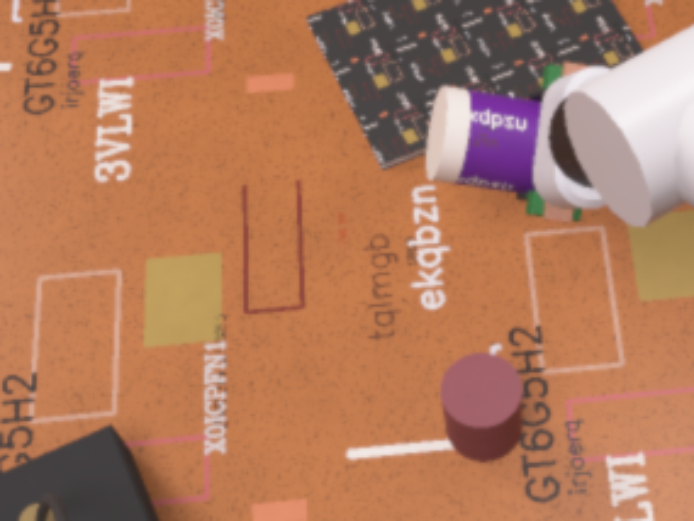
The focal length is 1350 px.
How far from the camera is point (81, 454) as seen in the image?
93.9 centimetres

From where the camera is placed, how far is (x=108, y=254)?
1.08m

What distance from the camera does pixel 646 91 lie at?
618 millimetres

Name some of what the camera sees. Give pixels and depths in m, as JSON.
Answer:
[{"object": "book", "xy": [468, 35], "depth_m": 1.133}, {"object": "cylinder", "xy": [483, 407], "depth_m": 0.907}]

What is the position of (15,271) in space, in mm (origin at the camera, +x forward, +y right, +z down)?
(1081, -248, 10)

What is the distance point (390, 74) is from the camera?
112.2 cm

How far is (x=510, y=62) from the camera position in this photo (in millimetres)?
1115

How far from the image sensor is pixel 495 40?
3.699ft

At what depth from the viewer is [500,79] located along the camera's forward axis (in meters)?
1.11

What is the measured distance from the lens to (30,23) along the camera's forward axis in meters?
1.20
